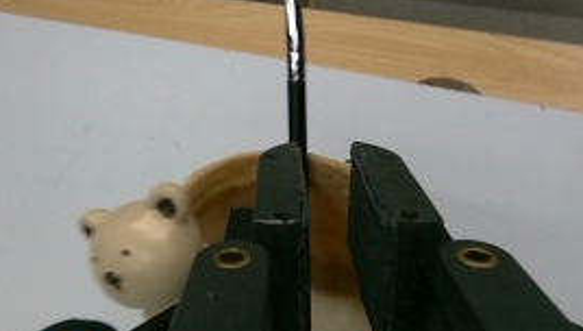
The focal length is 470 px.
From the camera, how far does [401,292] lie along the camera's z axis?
0.250 ft

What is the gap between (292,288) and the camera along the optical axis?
0.247ft

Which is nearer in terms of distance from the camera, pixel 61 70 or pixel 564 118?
pixel 564 118

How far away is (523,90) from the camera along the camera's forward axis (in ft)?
0.996

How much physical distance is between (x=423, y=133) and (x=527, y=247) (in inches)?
3.11

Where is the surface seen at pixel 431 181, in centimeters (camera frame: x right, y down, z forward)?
(6.9, 0.8, 23.6)

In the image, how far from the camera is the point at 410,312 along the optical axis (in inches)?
3.03

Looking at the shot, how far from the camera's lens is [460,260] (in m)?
0.069

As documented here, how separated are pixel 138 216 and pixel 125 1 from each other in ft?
1.243

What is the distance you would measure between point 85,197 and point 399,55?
0.228 m

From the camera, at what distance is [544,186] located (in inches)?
9.00

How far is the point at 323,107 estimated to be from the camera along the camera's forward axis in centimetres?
27.8

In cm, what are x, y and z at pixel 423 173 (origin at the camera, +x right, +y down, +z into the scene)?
(6.6, 0.4, 24.0)

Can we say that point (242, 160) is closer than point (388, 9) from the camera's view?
Yes

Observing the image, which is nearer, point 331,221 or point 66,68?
point 331,221

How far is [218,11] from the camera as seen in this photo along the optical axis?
1.317 ft

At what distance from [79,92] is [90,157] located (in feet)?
0.217

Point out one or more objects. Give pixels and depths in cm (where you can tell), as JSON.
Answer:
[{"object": "thin brush", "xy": [292, 57]}, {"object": "little bear", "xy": [133, 242], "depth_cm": 10.5}]
